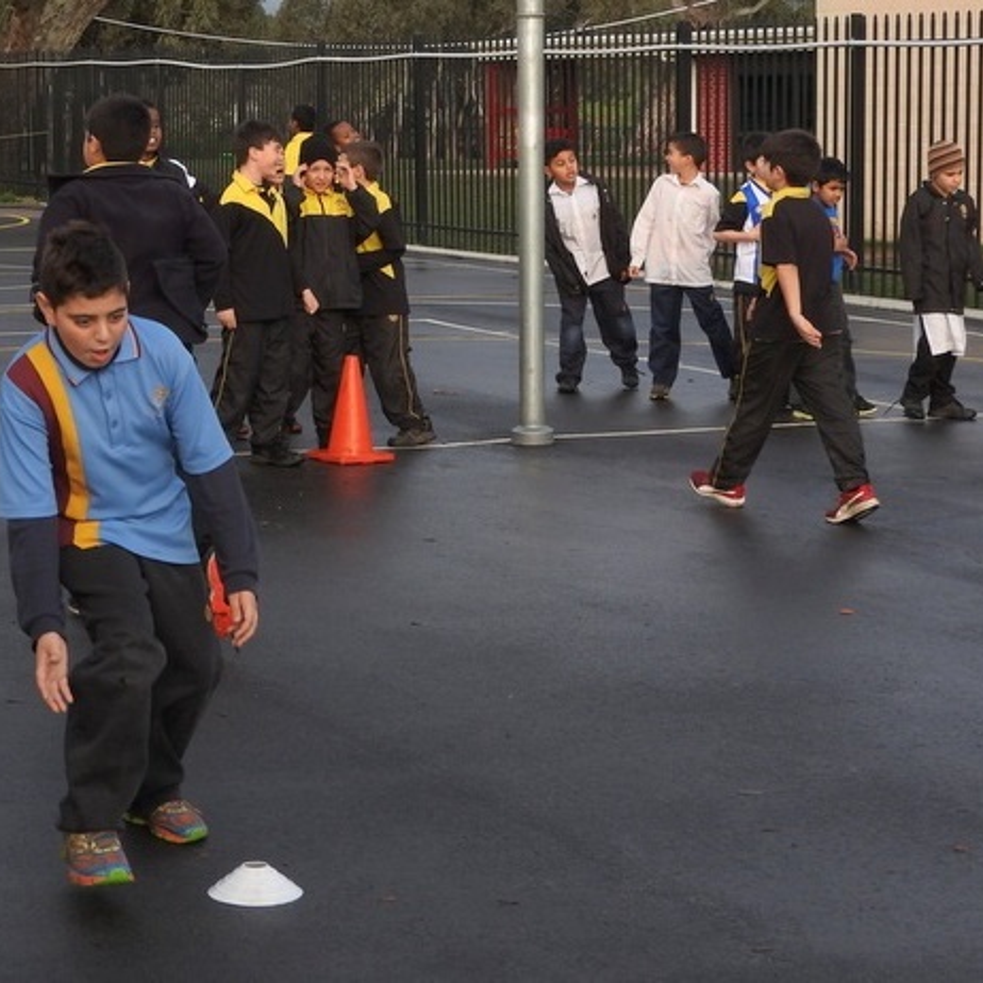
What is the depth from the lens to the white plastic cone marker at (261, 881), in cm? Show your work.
Edge pixels: (207, 891), (303, 892)
Real size parallel to the image plane ≈ 22.2 cm
Size in the image = √((303 − 207)² + (892 − 891)²) = 96 px
Focal length ≈ 2630 px
Distance = focal length × real size ÷ size in the image = 2630 × 22.2 ÷ 96 = 608.2 cm
